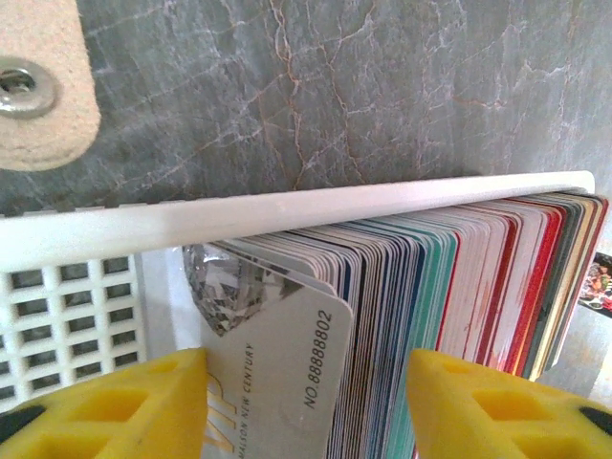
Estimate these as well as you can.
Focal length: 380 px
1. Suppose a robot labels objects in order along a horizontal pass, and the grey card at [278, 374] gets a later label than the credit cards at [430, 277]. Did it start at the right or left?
right
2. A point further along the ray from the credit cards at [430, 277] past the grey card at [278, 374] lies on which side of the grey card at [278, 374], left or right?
left
